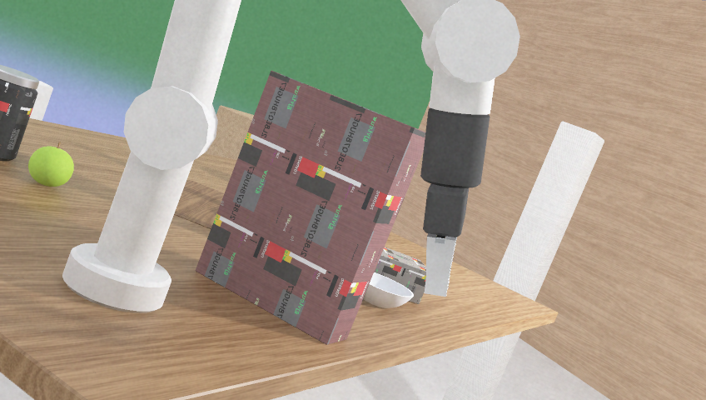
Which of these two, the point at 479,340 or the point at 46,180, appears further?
the point at 479,340

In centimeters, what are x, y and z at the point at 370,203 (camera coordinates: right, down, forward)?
(2.1, 0.4, 92.6)

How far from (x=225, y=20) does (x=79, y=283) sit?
0.303 metres

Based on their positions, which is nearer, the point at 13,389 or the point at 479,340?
the point at 479,340

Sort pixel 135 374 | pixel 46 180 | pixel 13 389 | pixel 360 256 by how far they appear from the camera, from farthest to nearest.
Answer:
pixel 13 389
pixel 46 180
pixel 360 256
pixel 135 374

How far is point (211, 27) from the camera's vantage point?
30.38 inches

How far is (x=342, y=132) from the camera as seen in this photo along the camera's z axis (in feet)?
3.105

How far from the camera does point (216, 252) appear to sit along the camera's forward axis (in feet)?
3.325

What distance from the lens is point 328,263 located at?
94.5 centimetres

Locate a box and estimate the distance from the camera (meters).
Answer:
(310, 207), 0.959 meters

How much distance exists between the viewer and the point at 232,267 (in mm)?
1002

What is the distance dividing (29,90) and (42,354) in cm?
66.9

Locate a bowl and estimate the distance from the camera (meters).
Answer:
(384,297), 1.198 meters

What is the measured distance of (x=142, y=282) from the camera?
79.2 centimetres

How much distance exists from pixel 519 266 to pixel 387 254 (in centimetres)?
146.0

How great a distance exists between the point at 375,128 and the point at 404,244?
105.1cm

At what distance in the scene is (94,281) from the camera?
2.550 feet

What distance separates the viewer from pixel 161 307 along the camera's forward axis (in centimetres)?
84.4

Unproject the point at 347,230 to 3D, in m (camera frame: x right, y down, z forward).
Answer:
(-0.007, 0.037, 0.937)
